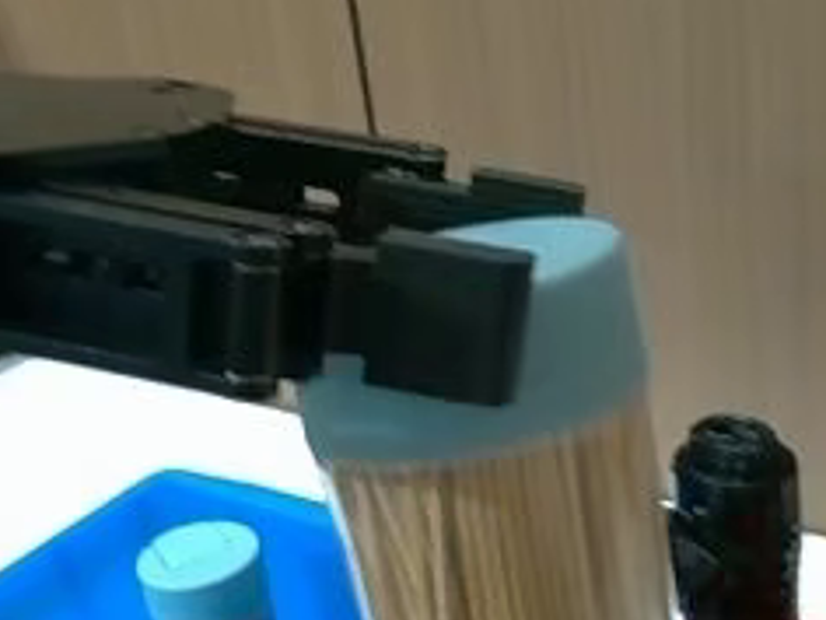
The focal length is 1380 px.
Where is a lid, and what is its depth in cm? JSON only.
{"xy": [201, 579], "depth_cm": 53.6}
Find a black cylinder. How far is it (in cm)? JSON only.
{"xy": [733, 467], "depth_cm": 43.0}
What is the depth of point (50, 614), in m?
0.595
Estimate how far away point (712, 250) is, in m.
0.638
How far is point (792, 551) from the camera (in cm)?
44.1
